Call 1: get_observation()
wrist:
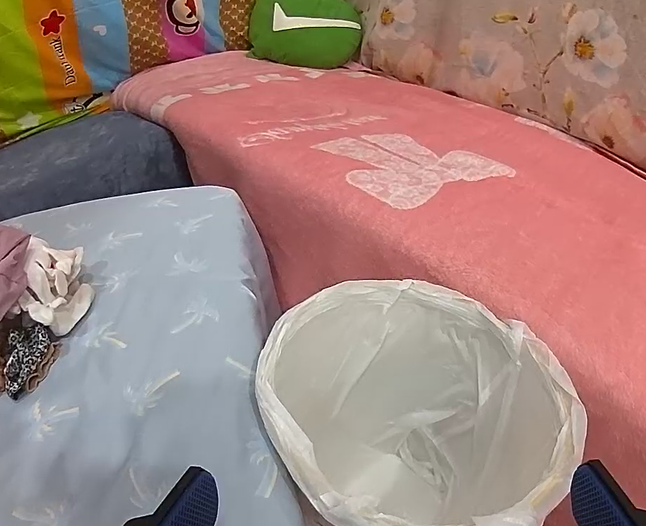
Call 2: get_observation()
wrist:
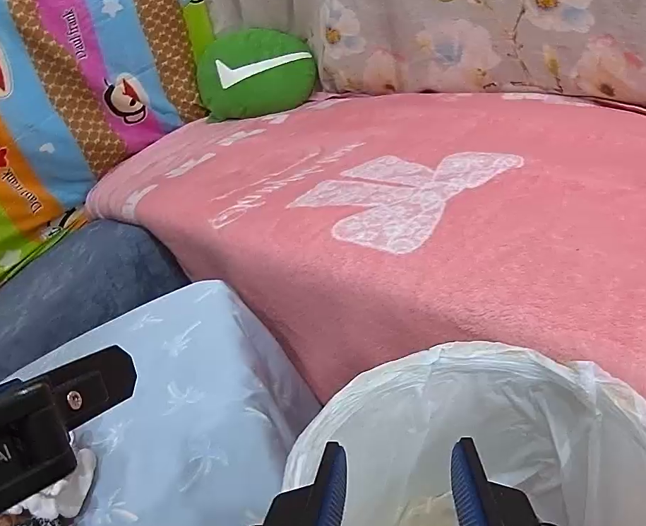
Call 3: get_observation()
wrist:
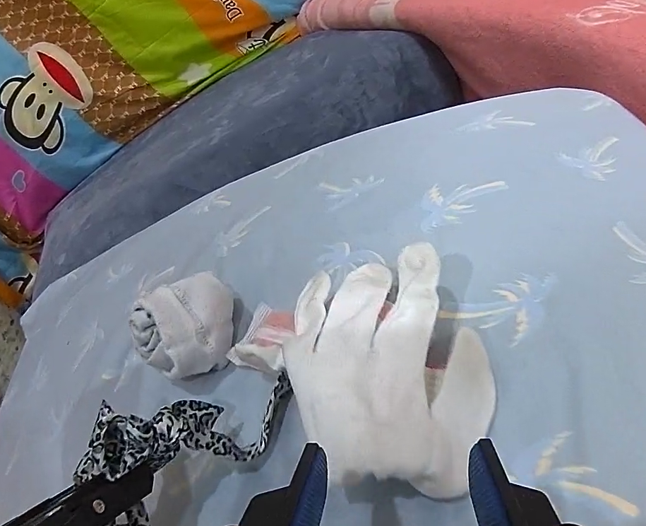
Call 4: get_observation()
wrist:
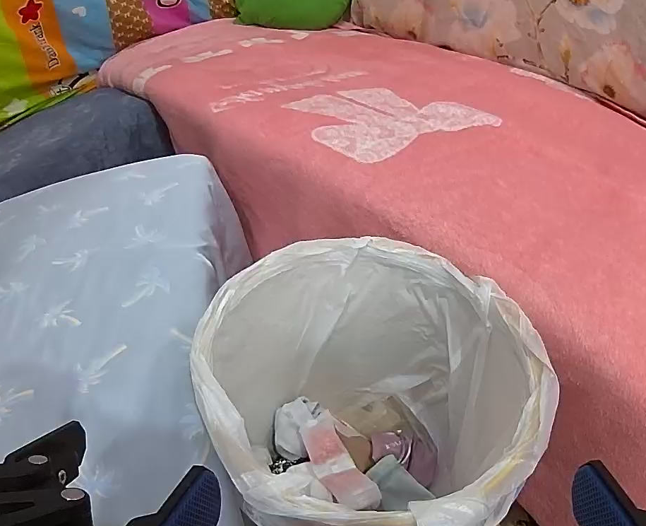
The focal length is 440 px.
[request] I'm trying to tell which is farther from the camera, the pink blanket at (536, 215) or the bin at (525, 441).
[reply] pink blanket
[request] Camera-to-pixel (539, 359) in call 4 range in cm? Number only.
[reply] 27.4
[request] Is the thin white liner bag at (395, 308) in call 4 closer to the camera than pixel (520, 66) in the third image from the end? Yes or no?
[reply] yes
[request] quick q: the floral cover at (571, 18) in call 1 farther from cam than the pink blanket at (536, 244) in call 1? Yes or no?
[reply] yes
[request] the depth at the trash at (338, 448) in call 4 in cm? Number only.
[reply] 39.5
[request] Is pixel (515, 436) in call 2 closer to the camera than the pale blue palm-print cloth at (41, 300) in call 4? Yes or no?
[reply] yes
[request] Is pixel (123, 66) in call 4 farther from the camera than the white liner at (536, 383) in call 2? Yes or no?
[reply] yes
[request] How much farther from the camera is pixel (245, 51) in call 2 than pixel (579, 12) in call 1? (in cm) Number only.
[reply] 46.7
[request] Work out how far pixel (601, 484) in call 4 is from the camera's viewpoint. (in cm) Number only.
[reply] 7.8
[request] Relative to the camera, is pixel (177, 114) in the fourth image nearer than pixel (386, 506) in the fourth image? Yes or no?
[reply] no
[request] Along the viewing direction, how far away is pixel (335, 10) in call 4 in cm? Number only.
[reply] 117.4
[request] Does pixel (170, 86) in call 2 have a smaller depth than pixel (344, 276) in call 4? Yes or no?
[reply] no
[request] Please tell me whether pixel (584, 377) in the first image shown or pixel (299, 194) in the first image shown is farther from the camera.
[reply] pixel (299, 194) in the first image shown
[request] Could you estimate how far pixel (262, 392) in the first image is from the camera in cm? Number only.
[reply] 29.2
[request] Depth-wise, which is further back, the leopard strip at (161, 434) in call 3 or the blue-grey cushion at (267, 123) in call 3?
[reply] blue-grey cushion
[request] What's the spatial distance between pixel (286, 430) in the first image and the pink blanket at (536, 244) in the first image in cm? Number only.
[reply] 35.0
